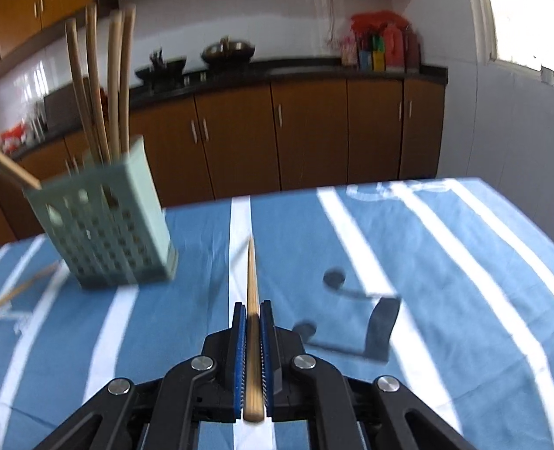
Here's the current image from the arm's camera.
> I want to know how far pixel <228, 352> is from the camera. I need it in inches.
3.3
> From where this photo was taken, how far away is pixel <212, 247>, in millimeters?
317
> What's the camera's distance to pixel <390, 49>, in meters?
1.373
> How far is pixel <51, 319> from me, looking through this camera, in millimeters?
220
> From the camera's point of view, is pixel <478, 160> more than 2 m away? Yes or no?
No
